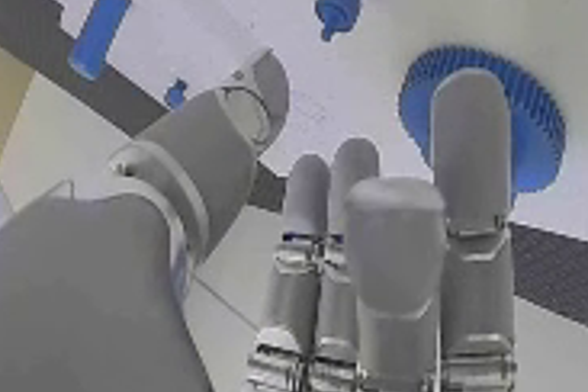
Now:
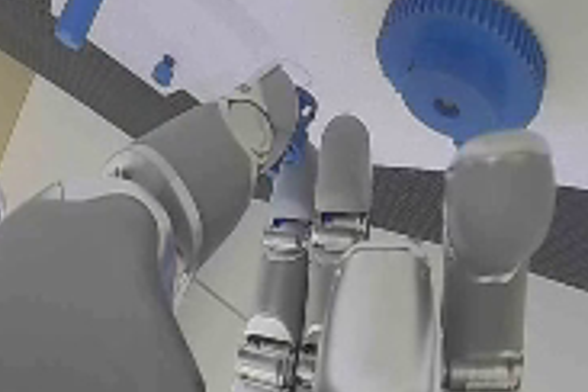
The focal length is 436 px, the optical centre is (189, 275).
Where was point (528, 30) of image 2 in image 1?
[552, 104]
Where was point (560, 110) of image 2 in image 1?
[578, 178]
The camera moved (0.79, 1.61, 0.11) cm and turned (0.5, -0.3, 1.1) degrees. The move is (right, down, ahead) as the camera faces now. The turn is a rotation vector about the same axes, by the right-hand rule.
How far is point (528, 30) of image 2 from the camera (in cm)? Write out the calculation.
In image 1: (552, 104)
Lens distortion: too large to triangulate
Estimated depth ≈ 10.1 cm
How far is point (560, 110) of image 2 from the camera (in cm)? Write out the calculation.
In image 1: (578, 178)
Lens distortion: too large to triangulate
Estimated depth ≈ 11.7 cm
